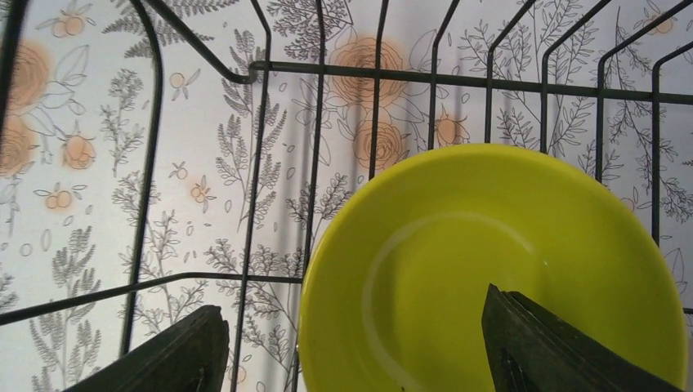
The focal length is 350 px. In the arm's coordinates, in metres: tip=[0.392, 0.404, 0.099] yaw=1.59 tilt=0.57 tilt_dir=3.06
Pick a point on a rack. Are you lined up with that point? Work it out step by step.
Rack: at (648, 97)
Spot straight below the gripper: (350, 300)
Gap right in the picture ~ 0.160 m
Gap up in the picture ~ 0.097 m
Picture right, in the arm's axes = (cos(yaw), sin(yaw)) = (cos(1.59), sin(1.59)) = (-0.019, 1.000)
Picture up, in the arm's axes = (-sin(yaw), cos(yaw)) = (-1.000, -0.019)
Move = gap right * picture right + gap up * picture up = 0.160 * (-0.019, 1.000) + 0.097 * (-1.000, -0.019) = (-0.100, 0.158) m
Target = tip + move = (0.392, 0.404) + (-0.100, 0.158) = (0.292, 0.562) m
Distance to move = sqrt((-0.100)**2 + 0.158**2) = 0.187 m
Lined up (within 0.02 m)? 0.187 >= 0.02, so no
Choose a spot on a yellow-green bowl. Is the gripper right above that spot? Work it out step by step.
Yellow-green bowl: at (482, 214)
Spot straight below the gripper: (350, 300)
Gap right in the picture ~ 0.055 m
Gap up in the picture ~ 0.033 m
Picture right, in the arm's axes = (cos(yaw), sin(yaw)) = (cos(1.59), sin(1.59)) = (-0.019, 1.000)
Picture up, in the arm's axes = (-sin(yaw), cos(yaw)) = (-1.000, -0.019)
Move = gap right * picture right + gap up * picture up = 0.055 * (-0.019, 1.000) + 0.033 * (-1.000, -0.019) = (-0.034, 0.054) m
Target = tip + move = (0.392, 0.404) + (-0.034, 0.054) = (0.358, 0.458) m
Distance to move = sqrt((-0.034)**2 + 0.054**2) = 0.064 m
Lined up (within 0.02 m)? 0.064 >= 0.02, so no
